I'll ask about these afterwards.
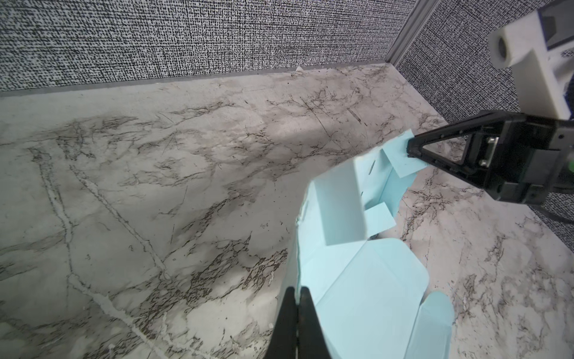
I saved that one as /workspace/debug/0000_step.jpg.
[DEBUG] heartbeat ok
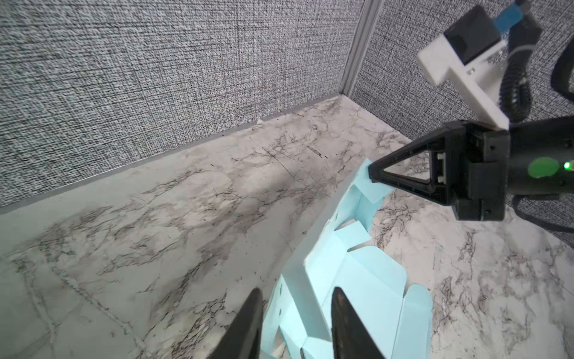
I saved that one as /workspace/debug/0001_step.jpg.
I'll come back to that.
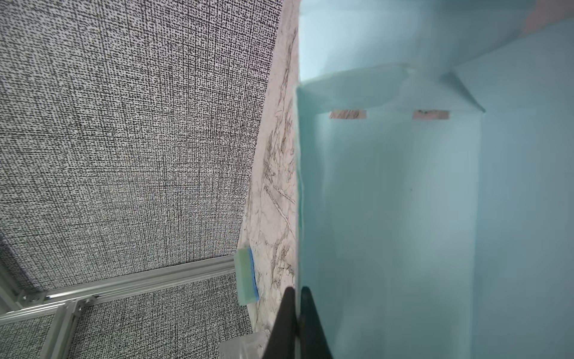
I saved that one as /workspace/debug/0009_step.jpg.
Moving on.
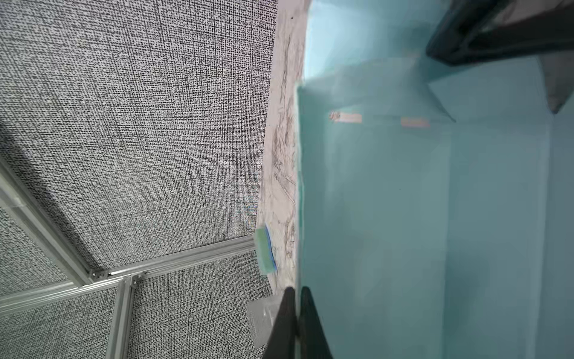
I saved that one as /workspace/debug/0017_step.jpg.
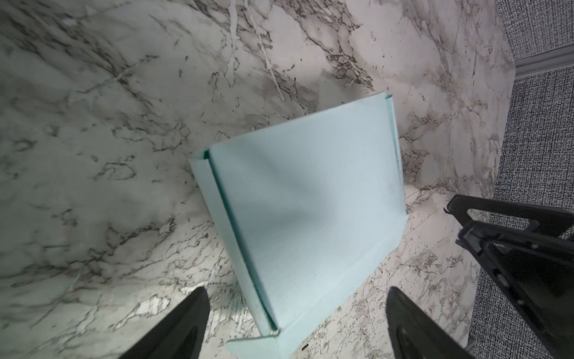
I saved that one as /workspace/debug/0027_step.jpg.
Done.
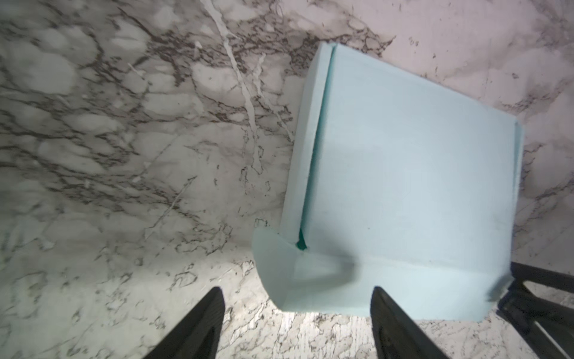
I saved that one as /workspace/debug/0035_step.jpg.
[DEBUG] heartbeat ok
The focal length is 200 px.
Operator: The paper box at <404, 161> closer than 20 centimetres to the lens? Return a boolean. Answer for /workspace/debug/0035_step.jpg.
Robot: true
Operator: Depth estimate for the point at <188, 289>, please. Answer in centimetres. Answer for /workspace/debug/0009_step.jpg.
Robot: 59.6 centimetres
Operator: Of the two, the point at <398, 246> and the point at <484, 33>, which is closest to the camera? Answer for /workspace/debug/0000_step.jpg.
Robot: the point at <398, 246>
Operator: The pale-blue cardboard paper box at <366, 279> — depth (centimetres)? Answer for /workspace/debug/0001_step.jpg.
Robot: 31.0 centimetres
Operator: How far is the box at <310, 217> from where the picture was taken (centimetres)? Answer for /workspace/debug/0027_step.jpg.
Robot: 12.2 centimetres
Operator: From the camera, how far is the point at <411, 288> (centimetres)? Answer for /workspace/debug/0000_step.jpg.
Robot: 27.5 centimetres
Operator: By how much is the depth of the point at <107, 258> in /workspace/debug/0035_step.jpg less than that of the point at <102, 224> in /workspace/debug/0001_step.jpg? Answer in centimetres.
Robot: 17.7 centimetres
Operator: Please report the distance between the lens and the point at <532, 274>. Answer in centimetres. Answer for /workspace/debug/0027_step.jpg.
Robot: 12.4 centimetres
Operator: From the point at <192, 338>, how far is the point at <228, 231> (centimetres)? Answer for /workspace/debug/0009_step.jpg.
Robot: 26.2 centimetres
